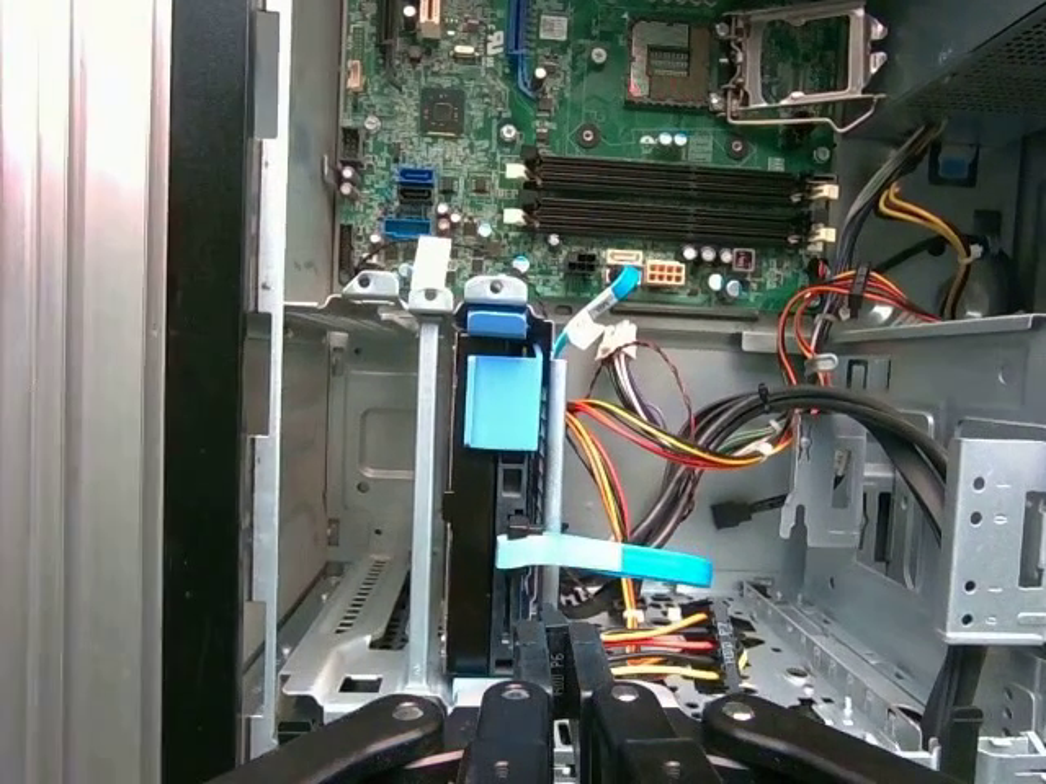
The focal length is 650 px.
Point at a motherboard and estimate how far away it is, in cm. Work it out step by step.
Location: (549, 134)
Edges: (339, 157), (832, 157)
Span in the image = 832 - 339 = 493 px
Physical span ≈ 24.3 cm
Distance from the camera = focal length · physical span / span in the image = 650 · 24.3 / 493 = 32.0 cm
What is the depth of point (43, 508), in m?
0.331
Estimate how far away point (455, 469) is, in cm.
18.5
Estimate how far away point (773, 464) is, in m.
0.342
